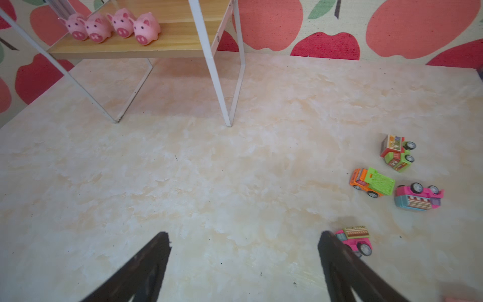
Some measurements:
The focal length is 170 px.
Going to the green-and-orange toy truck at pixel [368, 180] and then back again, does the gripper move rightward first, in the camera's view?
Yes.
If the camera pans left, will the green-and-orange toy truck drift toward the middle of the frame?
No.
